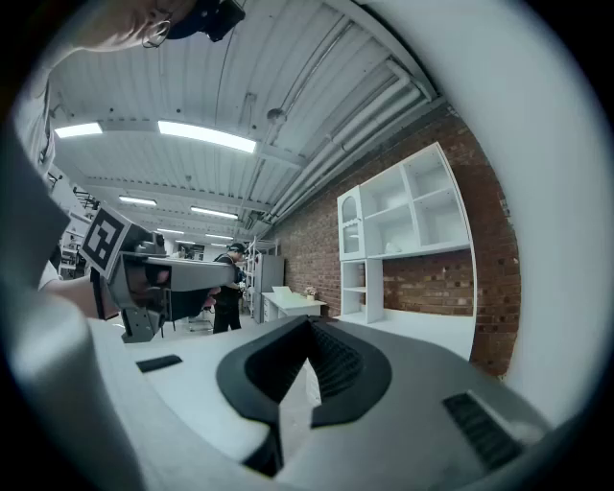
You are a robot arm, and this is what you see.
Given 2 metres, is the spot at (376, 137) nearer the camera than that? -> Yes.
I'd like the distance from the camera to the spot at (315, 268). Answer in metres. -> 2.224 metres.
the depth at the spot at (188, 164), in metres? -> 1.971 metres.
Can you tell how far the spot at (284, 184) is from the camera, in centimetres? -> 284.6 centimetres.
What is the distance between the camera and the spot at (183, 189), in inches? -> 103.5 inches.
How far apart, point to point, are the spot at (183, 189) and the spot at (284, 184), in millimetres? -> 2397 millimetres.
